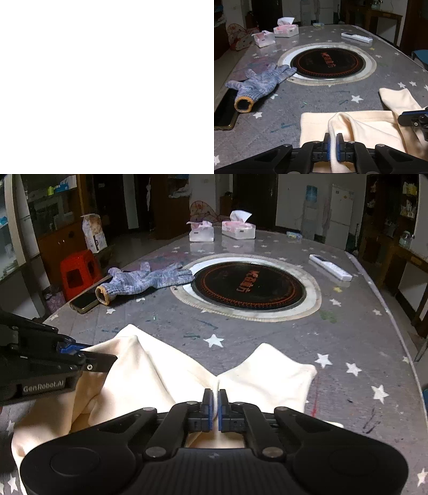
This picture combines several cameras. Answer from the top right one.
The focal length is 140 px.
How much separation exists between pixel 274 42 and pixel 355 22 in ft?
12.138

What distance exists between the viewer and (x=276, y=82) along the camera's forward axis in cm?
29.3

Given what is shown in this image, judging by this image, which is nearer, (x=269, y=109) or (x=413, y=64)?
(x=269, y=109)

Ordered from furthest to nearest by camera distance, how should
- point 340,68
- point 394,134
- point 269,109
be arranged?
point 340,68
point 269,109
point 394,134

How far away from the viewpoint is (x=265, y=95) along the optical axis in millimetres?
264

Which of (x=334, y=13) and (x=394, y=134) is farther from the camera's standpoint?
(x=334, y=13)

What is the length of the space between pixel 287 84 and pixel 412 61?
18.16 inches

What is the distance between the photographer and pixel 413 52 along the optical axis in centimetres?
101.5

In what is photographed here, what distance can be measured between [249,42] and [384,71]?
10.763ft

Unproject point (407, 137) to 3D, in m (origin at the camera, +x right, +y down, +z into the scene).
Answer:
(0.127, 0.072, 0.159)

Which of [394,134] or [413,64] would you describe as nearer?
[394,134]

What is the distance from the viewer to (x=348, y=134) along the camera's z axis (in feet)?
0.549

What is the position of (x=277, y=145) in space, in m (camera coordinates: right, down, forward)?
(-0.069, 0.088, 0.186)

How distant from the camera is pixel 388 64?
0.396 m

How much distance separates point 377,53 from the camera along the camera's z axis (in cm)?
47.4

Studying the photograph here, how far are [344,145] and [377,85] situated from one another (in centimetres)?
23.5

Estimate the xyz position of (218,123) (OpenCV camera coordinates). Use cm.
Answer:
(-21.5, 6.5, 21.2)

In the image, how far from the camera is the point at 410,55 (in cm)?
208.9

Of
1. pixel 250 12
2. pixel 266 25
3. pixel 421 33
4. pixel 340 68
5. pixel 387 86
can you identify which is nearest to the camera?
pixel 387 86

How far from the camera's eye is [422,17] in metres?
1.589

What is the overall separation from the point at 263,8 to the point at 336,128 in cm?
493.3

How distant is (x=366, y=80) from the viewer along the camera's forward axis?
0.321 metres

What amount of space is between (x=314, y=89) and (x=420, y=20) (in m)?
2.522
